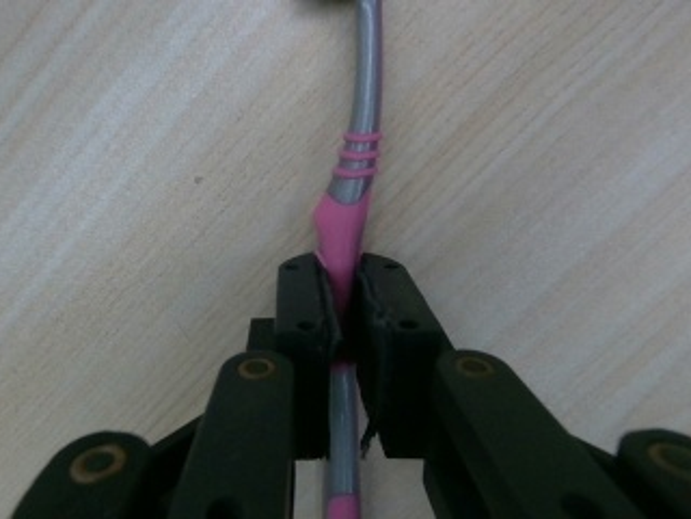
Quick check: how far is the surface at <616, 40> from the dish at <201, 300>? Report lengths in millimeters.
I can't spot any dish.
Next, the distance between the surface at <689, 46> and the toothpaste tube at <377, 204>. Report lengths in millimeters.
No toothpaste tube in view, so I can't say.
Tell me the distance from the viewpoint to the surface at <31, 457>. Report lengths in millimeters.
about 113 millimetres
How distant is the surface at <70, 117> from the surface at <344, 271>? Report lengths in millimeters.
about 68 millimetres
